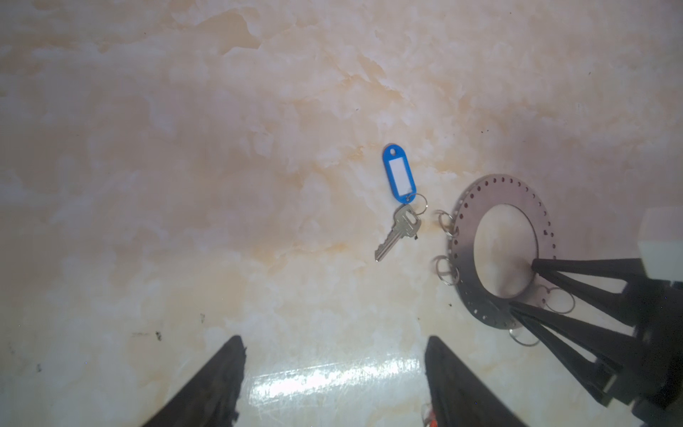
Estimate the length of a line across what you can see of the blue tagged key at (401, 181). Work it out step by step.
Actual size ~ 4.9 cm
Opposite edges: (390, 144), (408, 202)
Size in pixels = sqrt((408 - 390)**2 + (202 - 144)**2) = 61 px
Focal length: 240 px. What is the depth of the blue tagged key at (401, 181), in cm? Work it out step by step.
Distance = focal length * actual size / size in pixels = 240 * 4.9 / 61 = 19.3 cm
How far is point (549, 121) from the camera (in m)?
0.263
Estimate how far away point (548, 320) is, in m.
0.192
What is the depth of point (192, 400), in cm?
6.4
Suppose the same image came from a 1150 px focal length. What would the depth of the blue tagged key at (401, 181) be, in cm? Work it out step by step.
Distance = focal length * actual size / size in pixels = 1150 * 4.9 / 61 = 92.4 cm
